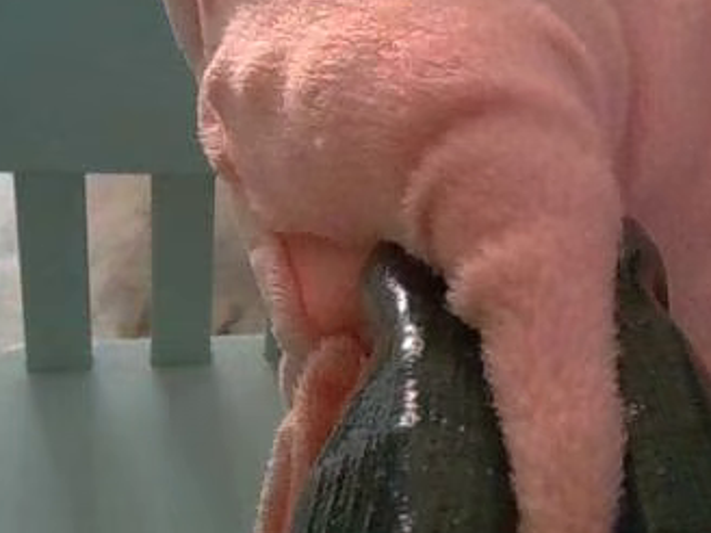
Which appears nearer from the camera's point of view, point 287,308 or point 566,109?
point 566,109

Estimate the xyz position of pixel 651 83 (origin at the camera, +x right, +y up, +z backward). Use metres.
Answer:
(0.039, 0.024, -0.111)

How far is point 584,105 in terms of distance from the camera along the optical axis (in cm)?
8.4

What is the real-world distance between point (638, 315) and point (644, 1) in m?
0.07

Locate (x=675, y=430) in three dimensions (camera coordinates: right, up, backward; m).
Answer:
(0.022, -0.011, -0.060)

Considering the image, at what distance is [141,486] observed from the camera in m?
0.64

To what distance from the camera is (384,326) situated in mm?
73

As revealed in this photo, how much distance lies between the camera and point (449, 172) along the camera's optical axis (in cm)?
7.4

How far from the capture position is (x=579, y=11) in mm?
105

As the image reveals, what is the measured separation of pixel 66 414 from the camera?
2.203 ft

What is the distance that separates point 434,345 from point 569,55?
39mm

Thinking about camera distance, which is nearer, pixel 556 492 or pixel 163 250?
pixel 556 492

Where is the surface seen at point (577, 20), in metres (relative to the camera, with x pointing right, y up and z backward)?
(0.027, 0.030, -0.104)

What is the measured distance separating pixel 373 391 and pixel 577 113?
32 mm

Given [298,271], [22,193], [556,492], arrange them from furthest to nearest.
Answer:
[22,193]
[298,271]
[556,492]

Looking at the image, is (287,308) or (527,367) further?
(287,308)

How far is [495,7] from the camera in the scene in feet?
0.29

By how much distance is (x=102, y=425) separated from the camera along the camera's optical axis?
2.198 feet

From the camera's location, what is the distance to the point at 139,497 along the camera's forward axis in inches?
24.85

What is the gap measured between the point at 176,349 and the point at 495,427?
672mm

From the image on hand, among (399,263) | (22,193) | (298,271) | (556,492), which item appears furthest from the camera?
(22,193)
